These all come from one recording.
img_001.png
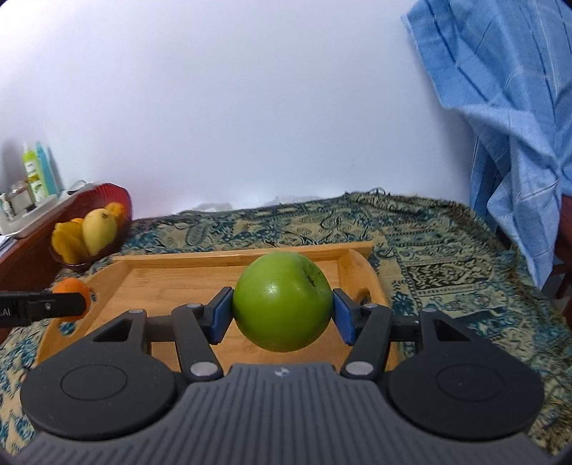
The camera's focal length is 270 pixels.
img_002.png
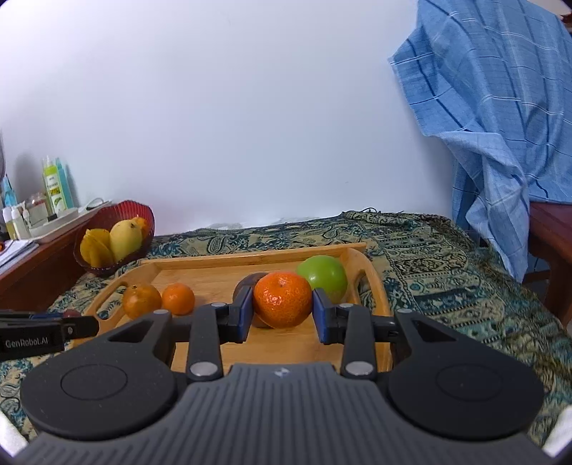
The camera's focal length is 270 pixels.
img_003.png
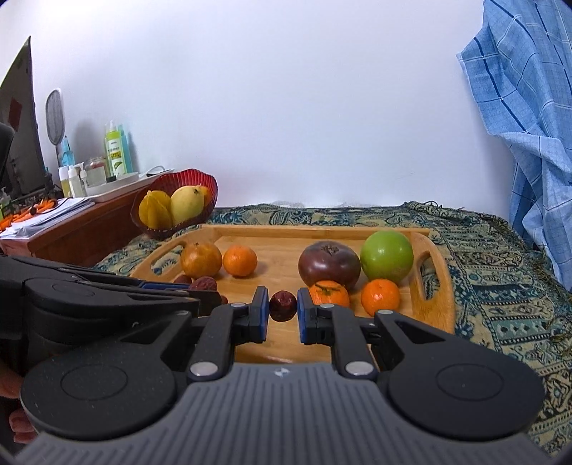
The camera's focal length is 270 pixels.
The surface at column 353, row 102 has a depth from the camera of 582mm.
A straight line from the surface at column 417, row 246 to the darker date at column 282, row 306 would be 245mm long.
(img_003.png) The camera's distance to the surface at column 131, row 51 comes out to 683mm.
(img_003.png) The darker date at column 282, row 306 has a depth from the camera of 131mm.
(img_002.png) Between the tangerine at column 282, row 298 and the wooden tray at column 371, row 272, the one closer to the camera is the tangerine.
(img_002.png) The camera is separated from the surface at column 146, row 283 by 381mm.
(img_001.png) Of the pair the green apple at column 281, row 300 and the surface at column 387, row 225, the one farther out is the surface at column 387, row 225.
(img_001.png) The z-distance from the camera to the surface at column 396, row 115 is 493mm.
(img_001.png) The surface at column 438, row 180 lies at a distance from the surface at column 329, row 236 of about 366mm.
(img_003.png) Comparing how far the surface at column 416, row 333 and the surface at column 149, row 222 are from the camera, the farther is the surface at column 149, row 222.
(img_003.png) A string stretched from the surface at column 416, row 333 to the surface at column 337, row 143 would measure 616mm.
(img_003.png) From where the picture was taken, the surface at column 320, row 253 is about 267mm away.
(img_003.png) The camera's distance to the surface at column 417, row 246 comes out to 307mm.
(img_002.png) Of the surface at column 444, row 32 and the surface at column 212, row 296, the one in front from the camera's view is the surface at column 212, row 296.
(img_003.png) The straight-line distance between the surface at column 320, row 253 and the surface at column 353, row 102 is 473mm.
